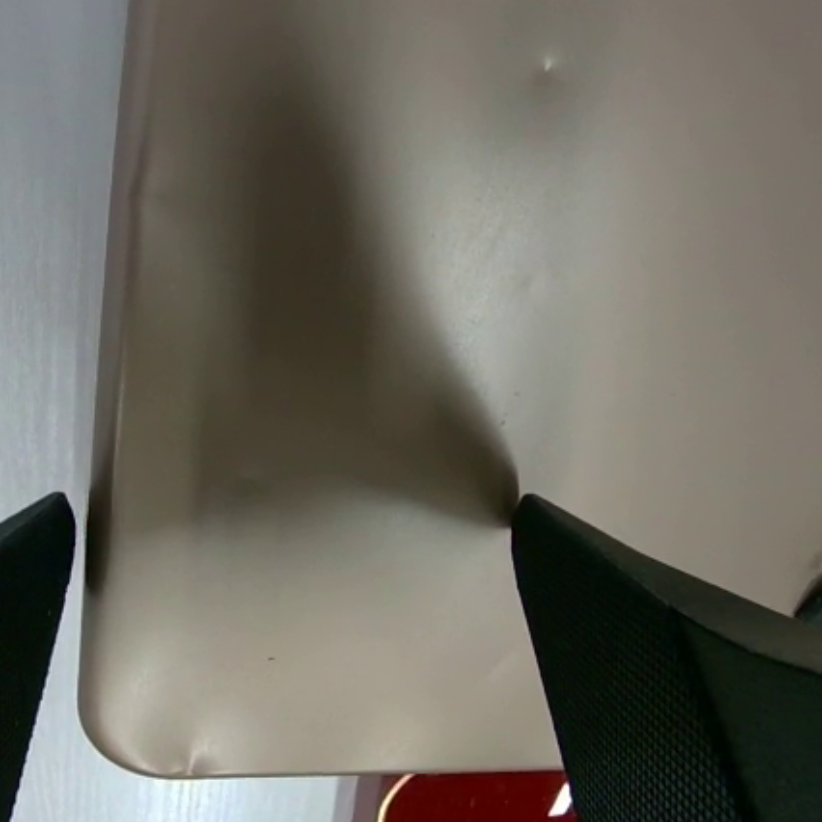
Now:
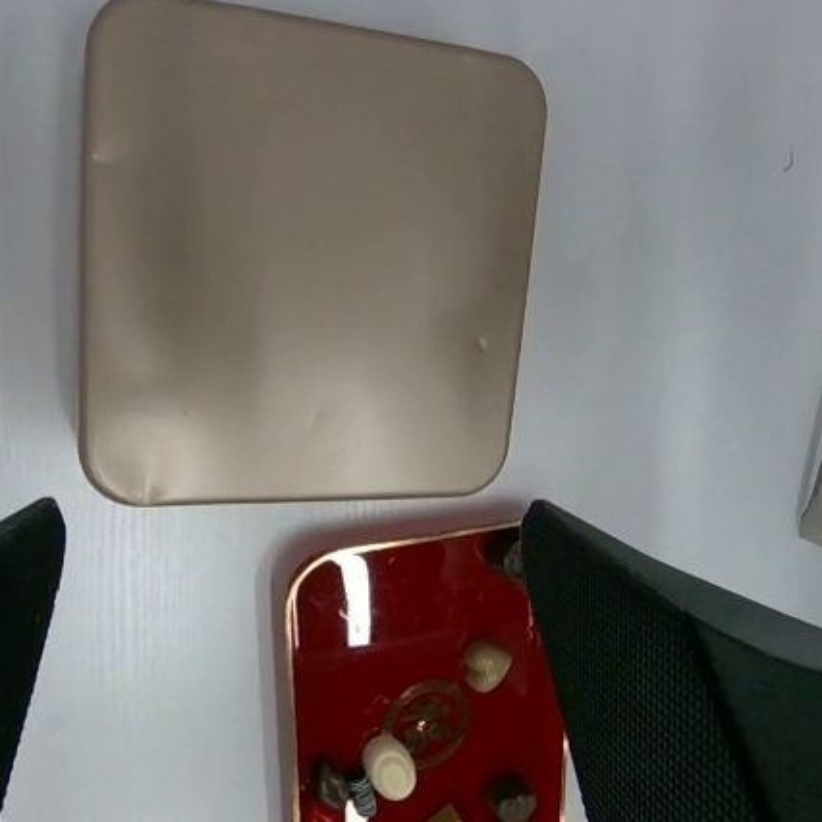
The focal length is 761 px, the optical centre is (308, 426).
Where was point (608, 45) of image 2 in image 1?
out of view
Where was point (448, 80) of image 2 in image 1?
out of view
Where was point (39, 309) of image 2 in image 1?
[47, 368]
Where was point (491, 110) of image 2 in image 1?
out of view
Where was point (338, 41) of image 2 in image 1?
out of view
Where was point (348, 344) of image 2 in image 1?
hidden
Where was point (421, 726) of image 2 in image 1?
out of view
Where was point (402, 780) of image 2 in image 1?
out of view
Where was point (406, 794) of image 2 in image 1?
out of view
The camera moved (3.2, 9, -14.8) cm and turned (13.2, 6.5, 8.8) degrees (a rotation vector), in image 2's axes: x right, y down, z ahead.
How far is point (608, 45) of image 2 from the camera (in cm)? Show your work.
Match in image 1: out of view, so can't triangulate
Depth by eye ≈ 39.1 cm
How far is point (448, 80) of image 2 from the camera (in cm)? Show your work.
Match in image 1: out of view, so can't triangulate
Depth by eye ≈ 29.6 cm
